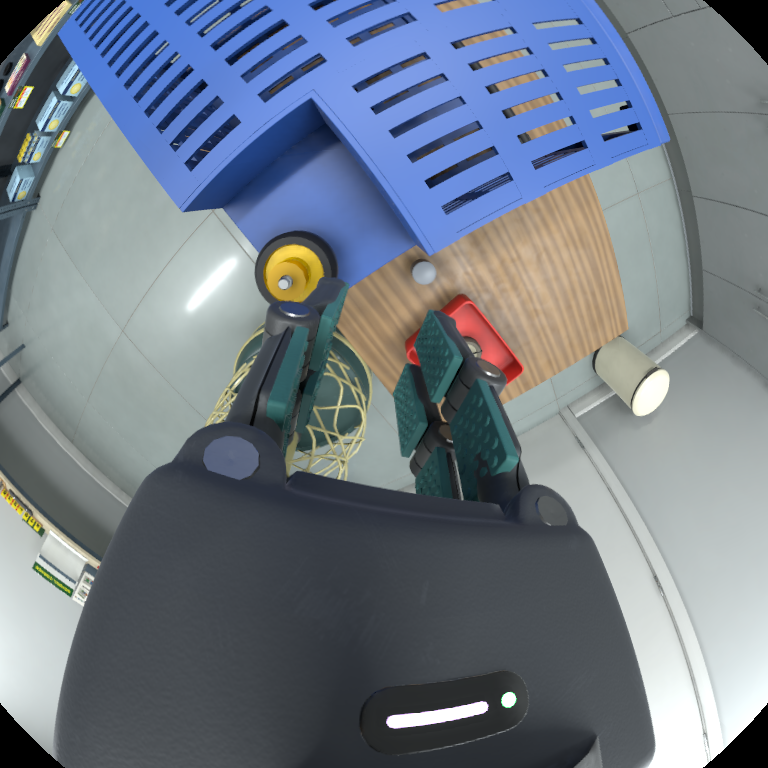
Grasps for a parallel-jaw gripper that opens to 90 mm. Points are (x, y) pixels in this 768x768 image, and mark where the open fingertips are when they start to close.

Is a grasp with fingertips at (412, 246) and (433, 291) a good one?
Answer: Yes

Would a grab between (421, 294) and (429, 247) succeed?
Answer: Yes

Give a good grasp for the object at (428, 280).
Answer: [[407, 280], [436, 259]]

